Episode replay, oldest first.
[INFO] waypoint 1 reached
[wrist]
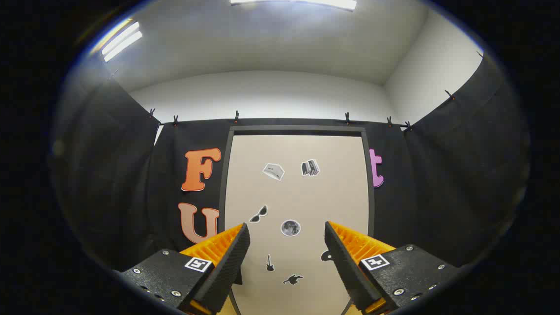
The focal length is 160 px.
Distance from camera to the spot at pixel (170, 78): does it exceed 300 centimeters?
no
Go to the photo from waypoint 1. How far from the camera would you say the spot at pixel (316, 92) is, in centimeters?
159.9 centimeters
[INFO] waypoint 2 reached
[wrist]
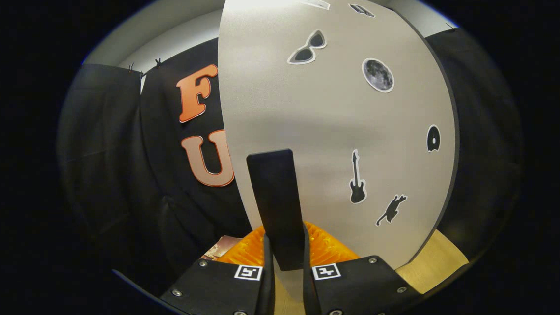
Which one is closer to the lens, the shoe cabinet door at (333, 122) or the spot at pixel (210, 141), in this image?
the shoe cabinet door at (333, 122)
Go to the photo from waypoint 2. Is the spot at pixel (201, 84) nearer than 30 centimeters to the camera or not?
no
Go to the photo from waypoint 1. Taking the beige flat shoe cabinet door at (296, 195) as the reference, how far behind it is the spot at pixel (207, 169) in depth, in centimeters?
65.6 centimeters
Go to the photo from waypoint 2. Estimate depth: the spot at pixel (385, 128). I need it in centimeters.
14.0 centimeters
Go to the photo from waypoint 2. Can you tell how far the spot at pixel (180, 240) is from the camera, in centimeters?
77.6 centimeters
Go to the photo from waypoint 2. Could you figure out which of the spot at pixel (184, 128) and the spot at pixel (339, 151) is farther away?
the spot at pixel (184, 128)
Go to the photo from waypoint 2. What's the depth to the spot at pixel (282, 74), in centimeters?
13.3 centimeters
